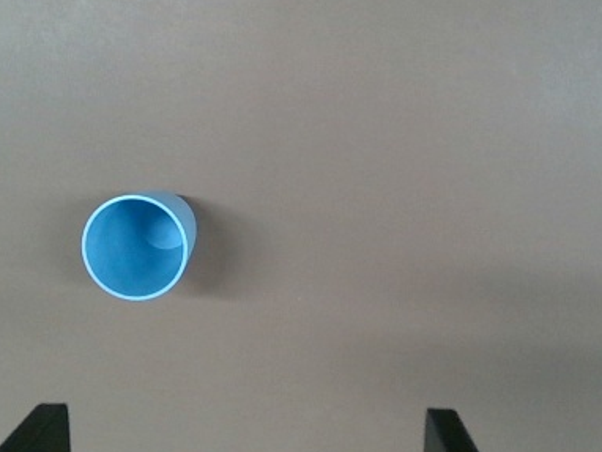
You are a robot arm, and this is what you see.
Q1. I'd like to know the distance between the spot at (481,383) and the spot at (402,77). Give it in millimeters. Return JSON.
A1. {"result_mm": 288}

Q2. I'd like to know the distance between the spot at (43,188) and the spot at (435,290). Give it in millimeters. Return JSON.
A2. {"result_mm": 363}

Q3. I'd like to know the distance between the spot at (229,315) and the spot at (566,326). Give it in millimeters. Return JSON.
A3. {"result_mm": 307}

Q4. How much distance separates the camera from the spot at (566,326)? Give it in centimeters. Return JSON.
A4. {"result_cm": 55.9}

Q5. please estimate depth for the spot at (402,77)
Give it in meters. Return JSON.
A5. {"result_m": 0.521}

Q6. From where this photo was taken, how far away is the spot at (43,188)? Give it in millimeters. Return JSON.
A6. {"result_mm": 539}

